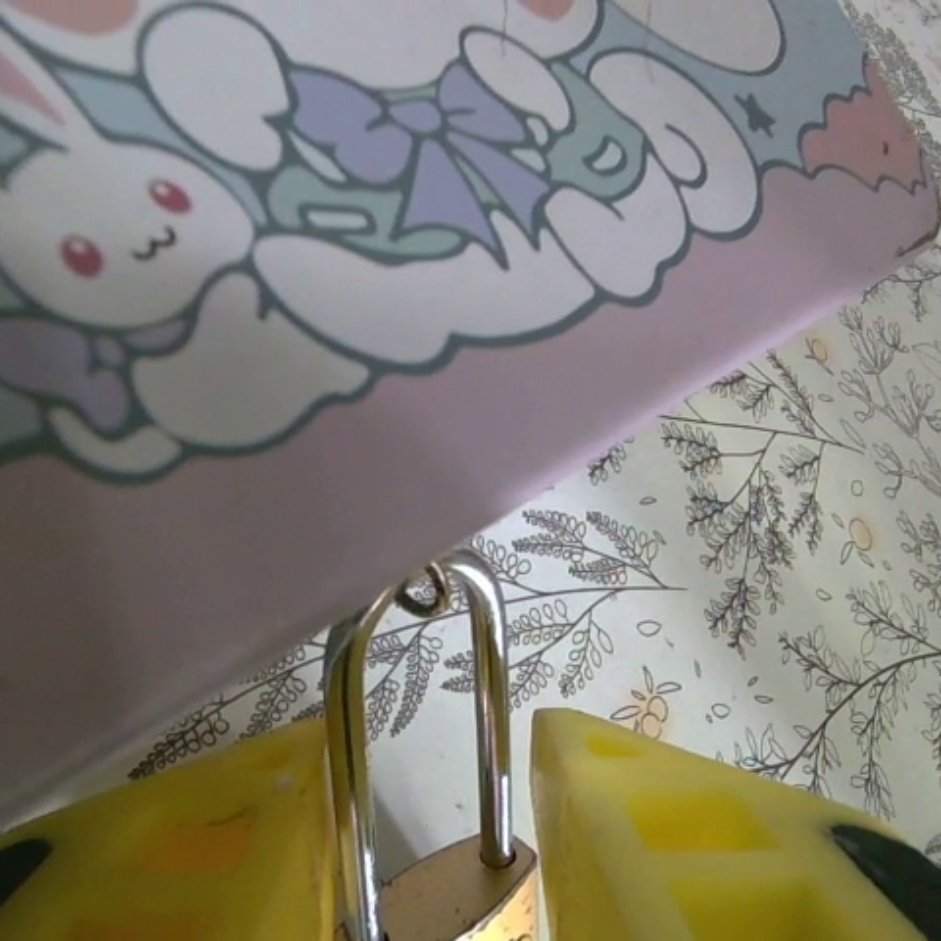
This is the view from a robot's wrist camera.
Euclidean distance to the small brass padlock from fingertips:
0.8 in
